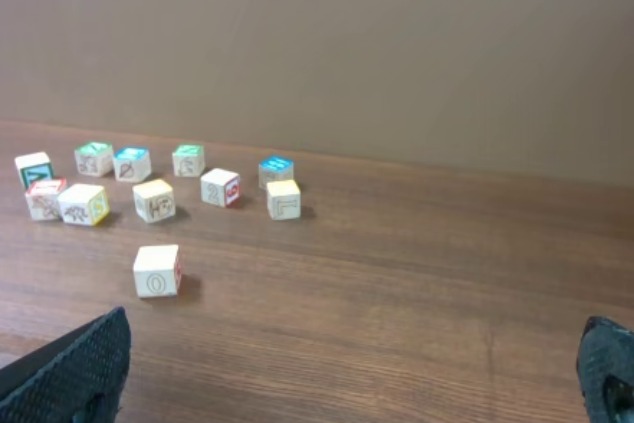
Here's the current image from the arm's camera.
- If you push the pale cube near [283, 196] sideways from its right side, as seen from the camera, does it move toward the gripper or away from the gripper?
= away from the gripper
- Is the x-value of the oval-marked cube near [82, 205] larger than that of the pale cube near [283, 196] in the image?
= no
